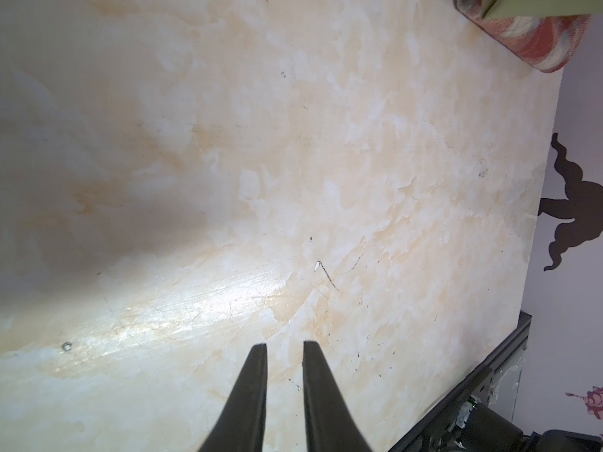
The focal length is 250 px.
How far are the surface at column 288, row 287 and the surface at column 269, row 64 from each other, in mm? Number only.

131

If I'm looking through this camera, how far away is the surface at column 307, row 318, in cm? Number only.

19.3

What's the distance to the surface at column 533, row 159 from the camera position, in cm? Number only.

43.7

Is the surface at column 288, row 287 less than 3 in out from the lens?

no

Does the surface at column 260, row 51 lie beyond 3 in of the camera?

yes

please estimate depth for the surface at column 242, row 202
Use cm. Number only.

14.4

